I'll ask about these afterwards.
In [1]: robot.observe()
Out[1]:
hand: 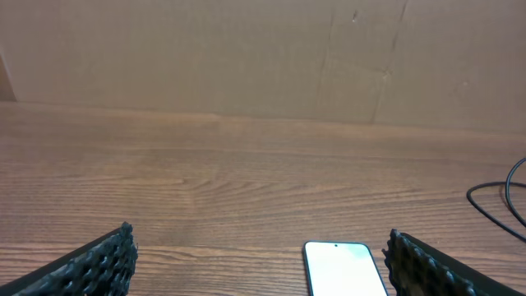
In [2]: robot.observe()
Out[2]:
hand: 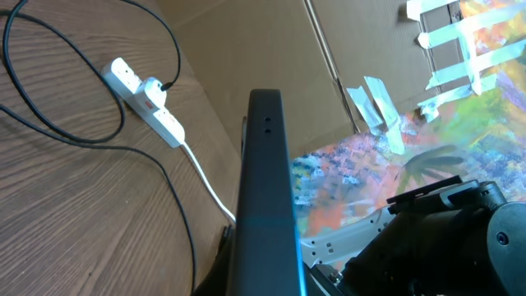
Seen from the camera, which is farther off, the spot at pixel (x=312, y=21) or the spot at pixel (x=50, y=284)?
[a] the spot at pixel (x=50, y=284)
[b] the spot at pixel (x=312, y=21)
b

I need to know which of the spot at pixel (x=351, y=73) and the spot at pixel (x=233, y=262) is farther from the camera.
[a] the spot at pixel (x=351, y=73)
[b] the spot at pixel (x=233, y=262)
a

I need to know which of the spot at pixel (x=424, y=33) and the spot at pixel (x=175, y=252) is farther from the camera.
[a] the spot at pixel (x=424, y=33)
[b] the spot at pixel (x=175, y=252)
a

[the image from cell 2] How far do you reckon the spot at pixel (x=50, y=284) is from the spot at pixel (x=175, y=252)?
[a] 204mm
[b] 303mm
a

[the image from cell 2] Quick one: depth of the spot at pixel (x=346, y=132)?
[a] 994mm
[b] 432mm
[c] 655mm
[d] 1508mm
a

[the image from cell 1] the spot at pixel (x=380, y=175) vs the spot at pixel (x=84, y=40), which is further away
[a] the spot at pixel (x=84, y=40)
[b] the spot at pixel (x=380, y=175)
a

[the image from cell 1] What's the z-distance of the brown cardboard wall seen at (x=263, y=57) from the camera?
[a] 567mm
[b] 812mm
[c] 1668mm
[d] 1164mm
a

